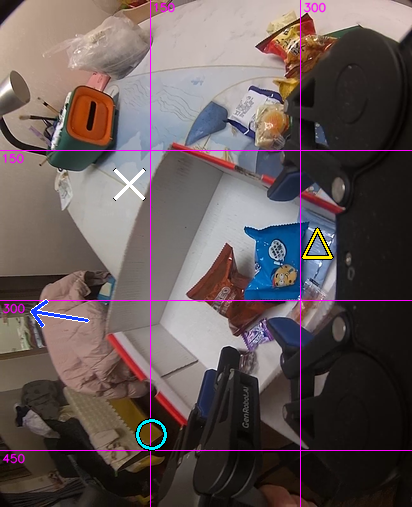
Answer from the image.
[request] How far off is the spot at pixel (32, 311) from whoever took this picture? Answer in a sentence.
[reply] The spot at pixel (32, 311) appears at a camera distance of 226.8 centimeters.
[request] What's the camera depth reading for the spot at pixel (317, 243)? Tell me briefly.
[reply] The spot at pixel (317, 243) sits 23.4 centimeters from the camera.
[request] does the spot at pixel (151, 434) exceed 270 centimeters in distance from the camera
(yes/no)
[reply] no
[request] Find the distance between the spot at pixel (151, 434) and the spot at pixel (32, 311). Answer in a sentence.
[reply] The distance separating the spot at pixel (151, 434) and the spot at pixel (32, 311) is roughly 219.7 centimeters.
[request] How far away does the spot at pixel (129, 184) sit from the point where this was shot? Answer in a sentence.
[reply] Looking through the camera, the spot at pixel (129, 184) is about 45.2 centimeters away.
